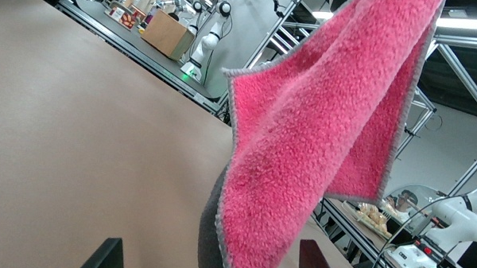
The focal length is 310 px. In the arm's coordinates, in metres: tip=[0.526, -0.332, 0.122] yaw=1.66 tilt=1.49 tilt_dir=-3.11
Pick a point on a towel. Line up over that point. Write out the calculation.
Towel: at (319, 114)
Going straight down, the gripper lands at: (212, 246)
Offset right in the picture: about -0.004 m
Offset up in the picture: about -0.017 m (measured parallel to the ground, though from here the point appears above the landing spot)
Picture right, in the arm's axes = (cos(yaw), sin(yaw)) = (cos(1.66), sin(1.66)) = (-0.089, 0.996)
Picture up, in the arm's axes = (-sin(yaw), cos(yaw)) = (-0.996, -0.089)
Move = offset right * picture right + offset up * picture up = -0.004 * (-0.089, 0.996) + (-0.017) * (-0.996, -0.089) = (0.017, -0.002) m
Target = tip + move = (0.526, -0.332) + (0.017, -0.002) = (0.543, -0.334) m
Length of the move = sqrt(0.017^2 + (-0.002)^2) = 0.017 m
Lined up to begin with (within 0.02 m)? 0.017 < 0.02, so yes
